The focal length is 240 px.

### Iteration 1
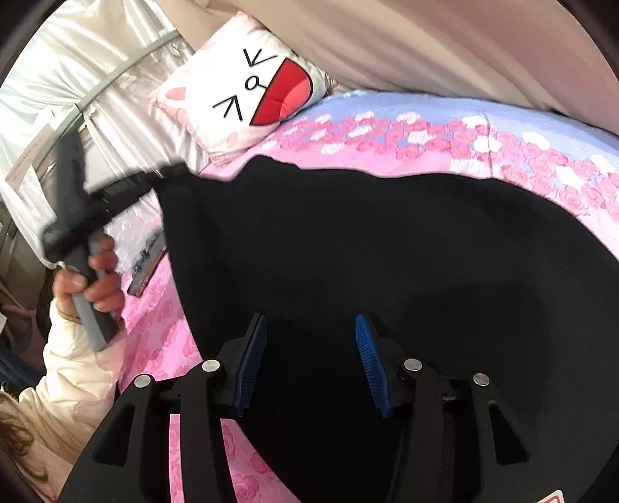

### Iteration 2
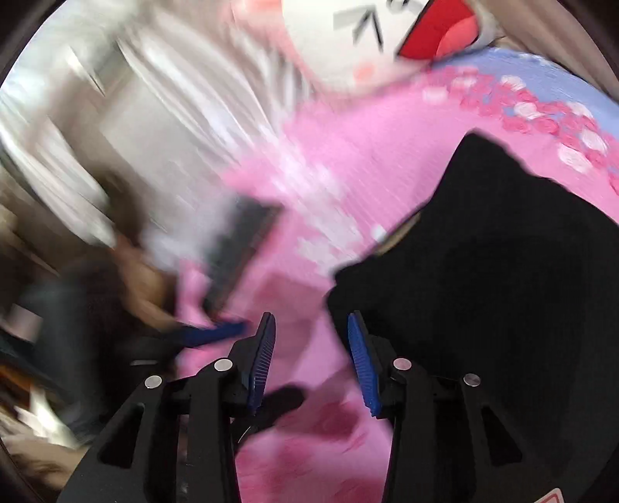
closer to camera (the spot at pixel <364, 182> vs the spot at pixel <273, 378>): spot at pixel <273, 378>
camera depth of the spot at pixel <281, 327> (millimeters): 204
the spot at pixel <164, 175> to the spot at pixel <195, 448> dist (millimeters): 565
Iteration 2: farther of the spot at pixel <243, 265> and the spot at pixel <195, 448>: spot at pixel <243, 265>
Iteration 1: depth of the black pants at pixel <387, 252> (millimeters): 160
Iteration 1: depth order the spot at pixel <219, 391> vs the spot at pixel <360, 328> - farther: spot at pixel <360, 328>
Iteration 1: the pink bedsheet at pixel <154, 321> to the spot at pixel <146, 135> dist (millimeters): 570
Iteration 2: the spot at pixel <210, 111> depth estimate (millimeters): 357
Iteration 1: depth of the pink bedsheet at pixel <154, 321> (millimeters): 272
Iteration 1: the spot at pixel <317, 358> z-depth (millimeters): 135
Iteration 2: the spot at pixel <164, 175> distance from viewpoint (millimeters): 449
